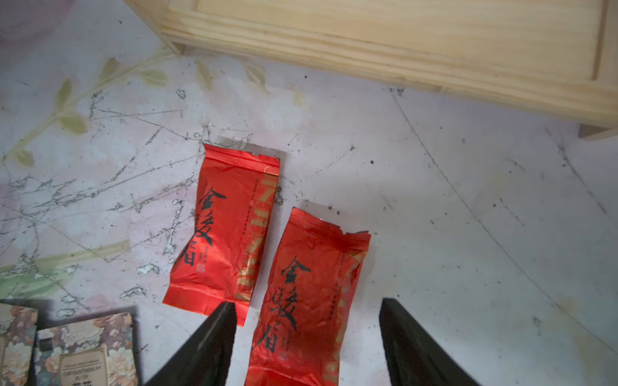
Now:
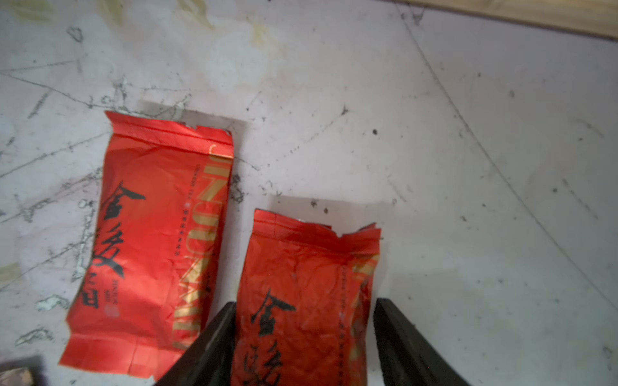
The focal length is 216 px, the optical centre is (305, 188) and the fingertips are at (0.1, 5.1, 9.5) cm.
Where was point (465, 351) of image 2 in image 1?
[434, 316]
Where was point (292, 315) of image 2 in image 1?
[307, 274]
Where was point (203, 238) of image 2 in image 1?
[259, 225]
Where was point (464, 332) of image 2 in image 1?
[433, 302]
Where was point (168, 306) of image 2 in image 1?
[236, 267]
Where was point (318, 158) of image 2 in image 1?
[334, 178]
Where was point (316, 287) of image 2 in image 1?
[324, 261]
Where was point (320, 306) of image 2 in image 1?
[325, 272]
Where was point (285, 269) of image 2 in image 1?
[306, 247]
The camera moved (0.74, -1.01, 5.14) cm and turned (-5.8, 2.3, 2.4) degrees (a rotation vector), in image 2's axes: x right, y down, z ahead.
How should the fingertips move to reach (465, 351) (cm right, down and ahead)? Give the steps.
In image 1: (434, 316)
Lens distortion: small
Without the rotation = (434, 316) rotated by (5.8, -2.3, -2.4) degrees = (421, 281)
Parallax in y = 281 - 351 = -70 px
Pixels from centre = 281 - 188 = 93 px
Depth = (focal length * move down - pixels from centre * move ahead) / parallax = (216 * (-1.01) - 93 * 5.14) / (-70) = (-218.16 - 478.02) / (-70) = -696.18 / (-70) = 9.9 cm
Right of the camera ~ 7.3 cm
Down from the camera ~ 7.0 cm
From the fingertips = (right, down, depth) - fingertips = (7.3, 7.0, 9.9) - (0.1, 5.1, 9.5) = (7.2, 1.9, 0.4) cm
If I closed now, would that point be between the fingertips? no
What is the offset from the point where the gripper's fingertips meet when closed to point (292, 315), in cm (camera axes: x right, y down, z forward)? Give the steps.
In image 1: (307, 274)
Lens distortion: small
Without the rotation = (307, 274) rotated by (5.8, -2.3, -2.4) degrees = (301, 250)
Parallax in y = 250 - 315 = -65 px
Pixels from centre = 250 - 188 = 62 px
Depth = (focal length * move down - pixels from centre * move ahead) / parallax = (216 * (-1.01) - 62 * 5.14) / (-65) = (-218.16 - 318.68) / (-65) = -536.84 / (-65) = 8.3 cm
Right of the camera ~ -0.5 cm
Down from the camera ~ 4.5 cm
From the fingertips = (right, down, depth) - fingertips = (-0.5, 4.5, 8.3) - (0.1, 5.1, 9.5) = (-0.6, -0.6, -1.2) cm
If I closed now, would that point be between the fingertips? maybe
